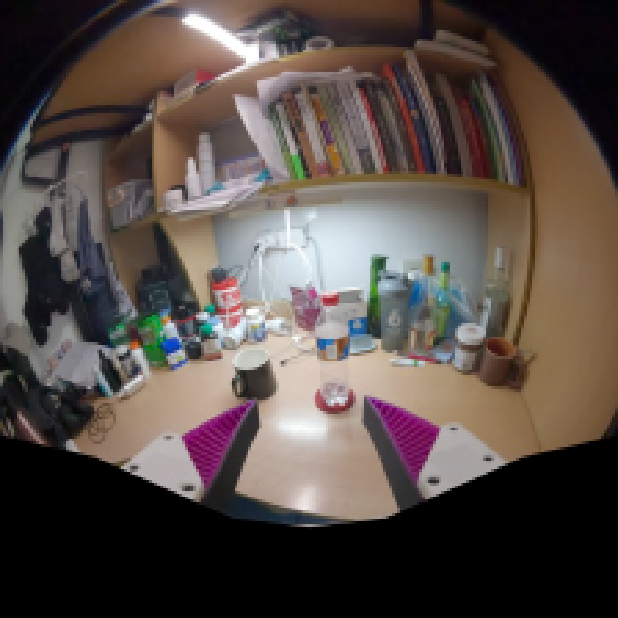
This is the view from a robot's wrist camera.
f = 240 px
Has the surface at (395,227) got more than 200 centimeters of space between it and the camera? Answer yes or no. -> No
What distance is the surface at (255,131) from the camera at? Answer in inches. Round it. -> Approximately 18 inches
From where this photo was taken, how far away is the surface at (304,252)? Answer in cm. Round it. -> Approximately 94 centimeters
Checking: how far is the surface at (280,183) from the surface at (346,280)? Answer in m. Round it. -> Approximately 0.52 meters
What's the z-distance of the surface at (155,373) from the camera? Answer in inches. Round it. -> Approximately 26 inches
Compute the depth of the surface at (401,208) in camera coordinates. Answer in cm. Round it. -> Approximately 76 centimeters
